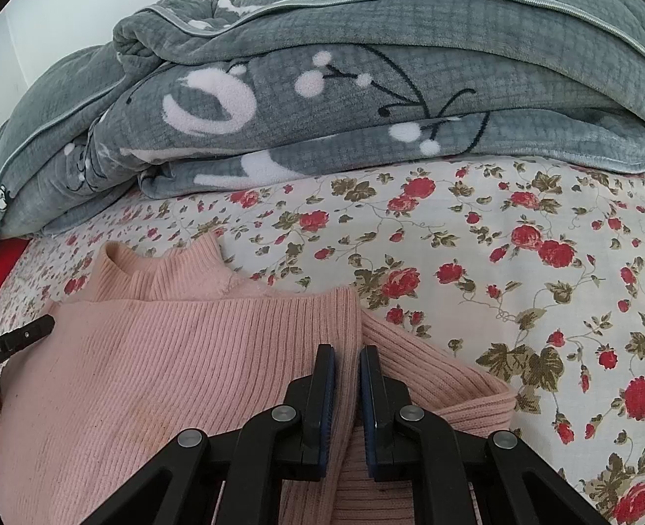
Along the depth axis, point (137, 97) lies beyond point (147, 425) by 12.1 cm.
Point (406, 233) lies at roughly 16.9 cm from the camera.
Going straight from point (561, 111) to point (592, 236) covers 10.6 cm.
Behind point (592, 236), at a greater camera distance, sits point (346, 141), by 9.2 cm.
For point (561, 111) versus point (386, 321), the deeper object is point (561, 111).
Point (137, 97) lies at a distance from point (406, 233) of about 28.8 cm.
